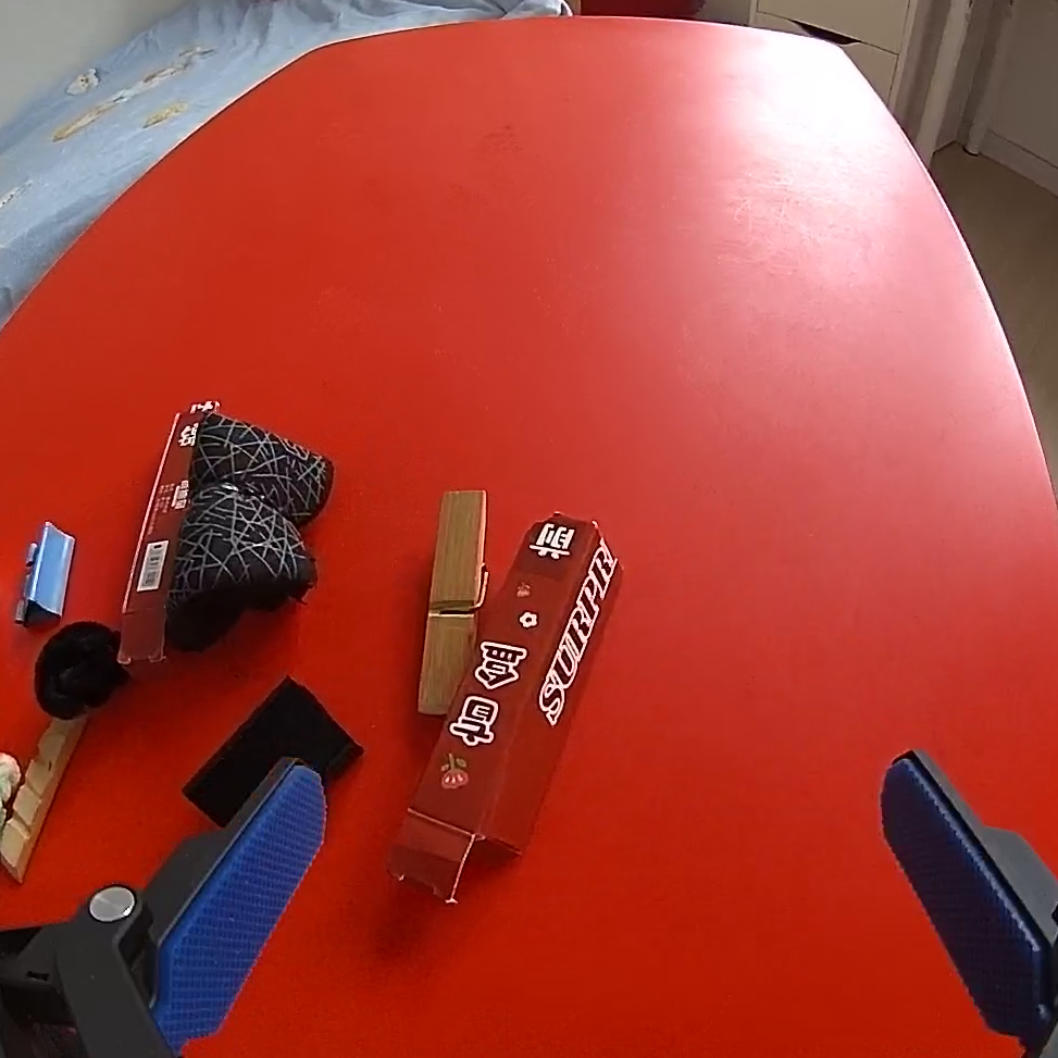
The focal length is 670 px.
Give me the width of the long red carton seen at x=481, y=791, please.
Approx. 2.6 cm.
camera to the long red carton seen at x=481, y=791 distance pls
Approx. 13.3 cm.
